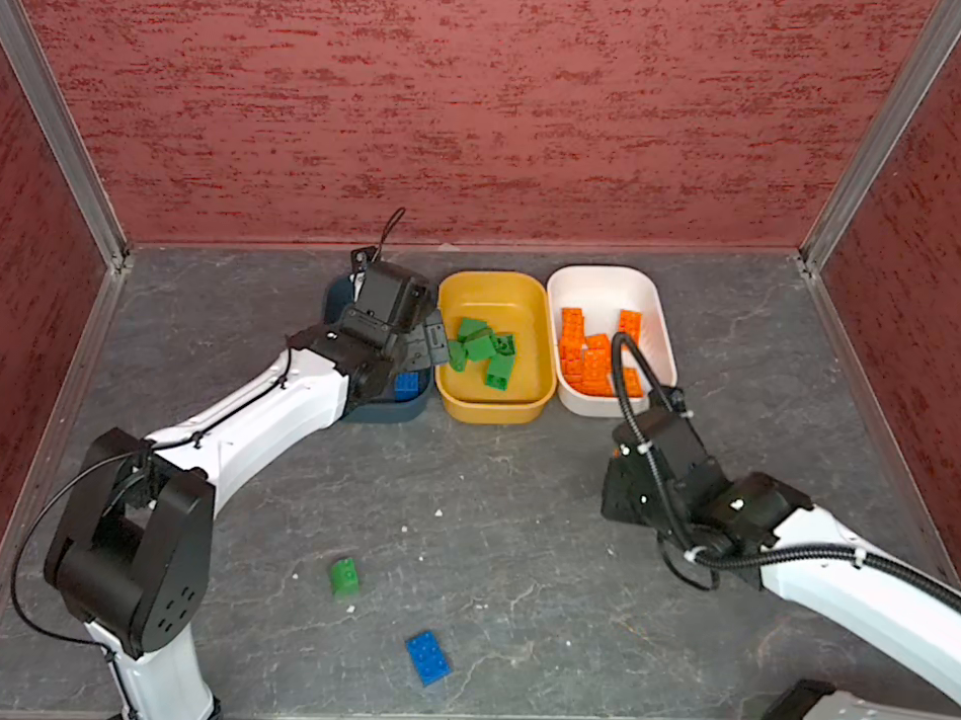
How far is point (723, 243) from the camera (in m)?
1.276
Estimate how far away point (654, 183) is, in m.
1.162
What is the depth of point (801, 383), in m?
1.074
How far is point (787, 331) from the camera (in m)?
1.134
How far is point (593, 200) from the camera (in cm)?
119.1
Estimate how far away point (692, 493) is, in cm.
63.5
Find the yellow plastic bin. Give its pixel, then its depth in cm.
(514, 304), 113.9 cm
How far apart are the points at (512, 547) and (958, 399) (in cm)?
60.1
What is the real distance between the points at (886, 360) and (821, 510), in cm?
64.5
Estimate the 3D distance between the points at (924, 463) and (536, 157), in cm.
69.3
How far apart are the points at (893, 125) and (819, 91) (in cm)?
12.2
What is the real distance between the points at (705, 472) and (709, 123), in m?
0.620
